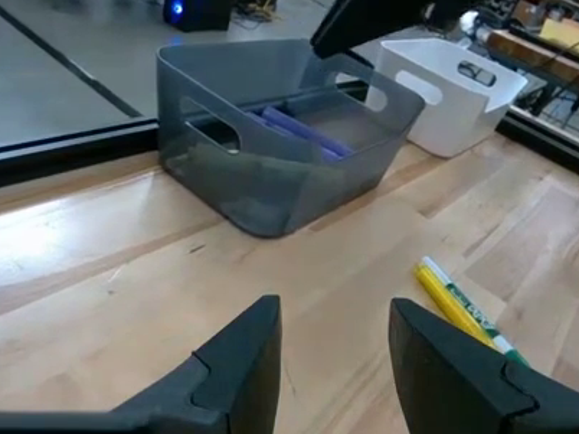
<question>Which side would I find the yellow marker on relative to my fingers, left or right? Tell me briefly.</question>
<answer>Right, that's it.</answer>
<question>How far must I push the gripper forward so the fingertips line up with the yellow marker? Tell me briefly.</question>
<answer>Looks like 186 millimetres.</answer>
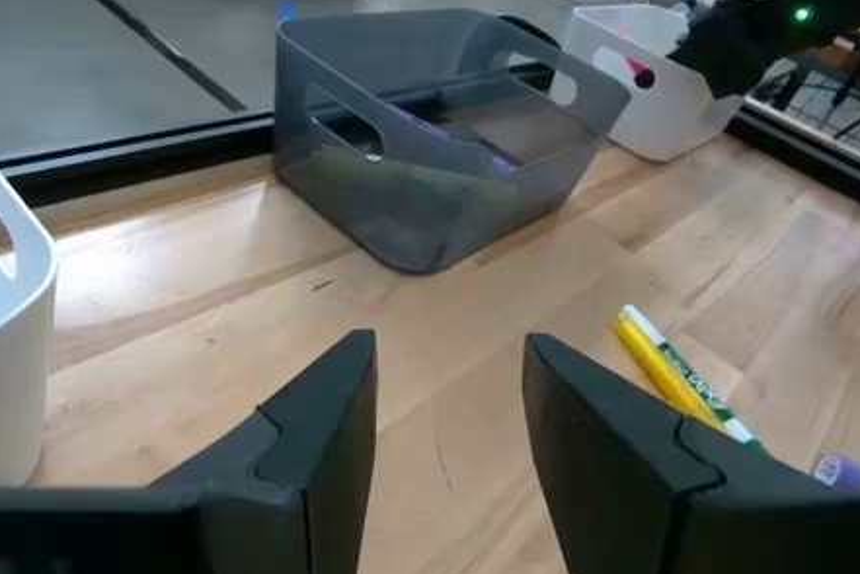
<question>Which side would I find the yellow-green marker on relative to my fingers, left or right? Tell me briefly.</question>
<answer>Right, that's it.</answer>
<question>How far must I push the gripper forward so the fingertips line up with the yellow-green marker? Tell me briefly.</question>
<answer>Looks like 172 millimetres.</answer>
